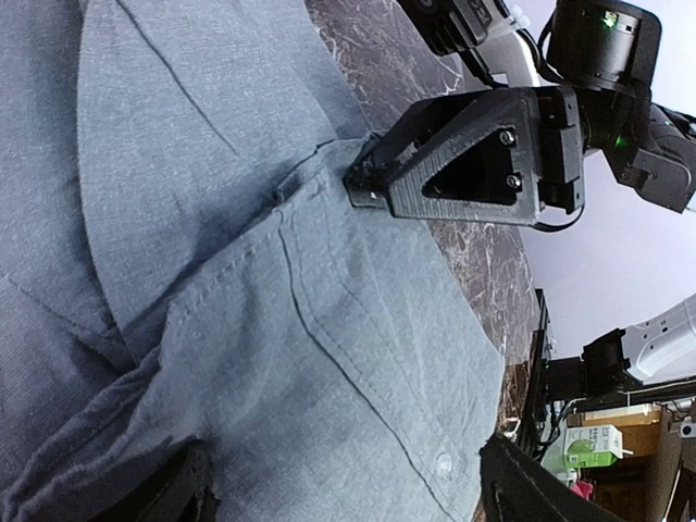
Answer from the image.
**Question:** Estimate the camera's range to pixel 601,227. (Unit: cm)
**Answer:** 53 cm

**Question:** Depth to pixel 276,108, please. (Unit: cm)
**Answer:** 15 cm

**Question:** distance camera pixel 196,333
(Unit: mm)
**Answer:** 100 mm

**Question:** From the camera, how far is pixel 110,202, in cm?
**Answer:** 9 cm

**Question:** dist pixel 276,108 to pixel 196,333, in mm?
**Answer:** 100 mm

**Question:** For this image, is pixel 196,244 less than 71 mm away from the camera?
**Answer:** Nope

